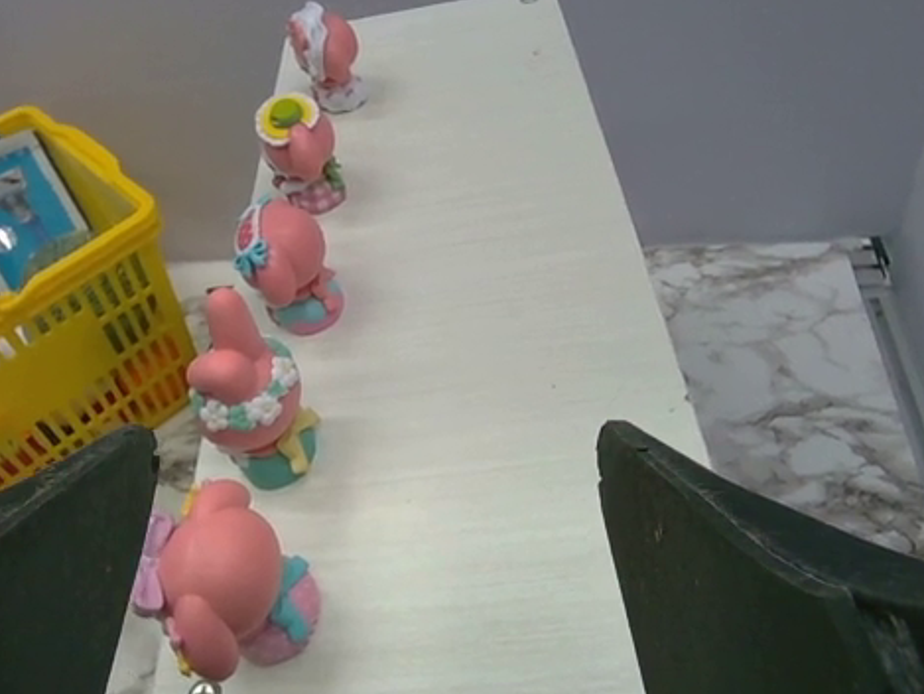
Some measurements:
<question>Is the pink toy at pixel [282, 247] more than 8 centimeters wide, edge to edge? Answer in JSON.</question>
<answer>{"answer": false}</answer>
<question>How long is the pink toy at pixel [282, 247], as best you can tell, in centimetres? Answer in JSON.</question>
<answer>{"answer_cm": 6.4}</answer>
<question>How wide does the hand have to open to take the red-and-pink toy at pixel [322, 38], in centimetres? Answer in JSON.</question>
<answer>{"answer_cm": 3.8}</answer>
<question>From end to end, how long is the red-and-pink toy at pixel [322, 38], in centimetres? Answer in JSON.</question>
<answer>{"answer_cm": 6.5}</answer>
